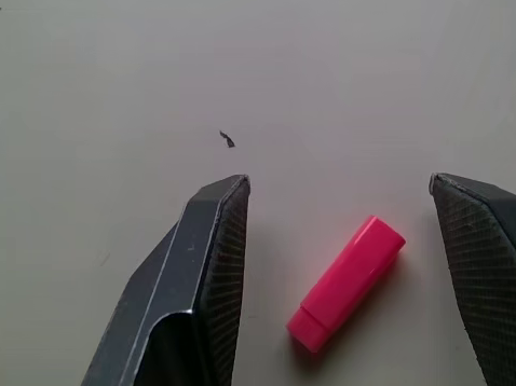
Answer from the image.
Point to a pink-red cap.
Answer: column 347, row 281
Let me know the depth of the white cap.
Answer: I'd need a view that shows the white cap, and this one doesn't.
